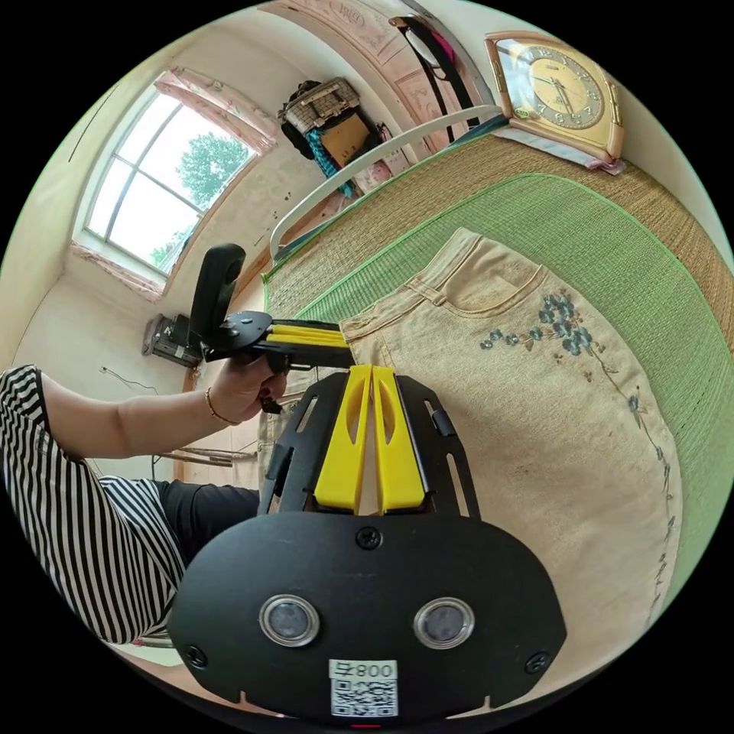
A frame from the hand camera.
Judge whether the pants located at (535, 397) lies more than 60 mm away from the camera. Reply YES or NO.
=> YES
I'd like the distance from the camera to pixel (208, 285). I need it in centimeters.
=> 13.6 cm
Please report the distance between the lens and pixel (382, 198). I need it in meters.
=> 0.304 m
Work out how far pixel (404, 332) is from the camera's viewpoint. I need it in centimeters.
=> 17.9 cm
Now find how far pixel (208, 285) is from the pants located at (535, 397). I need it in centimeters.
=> 25.2 cm
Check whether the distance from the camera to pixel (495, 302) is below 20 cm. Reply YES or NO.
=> YES
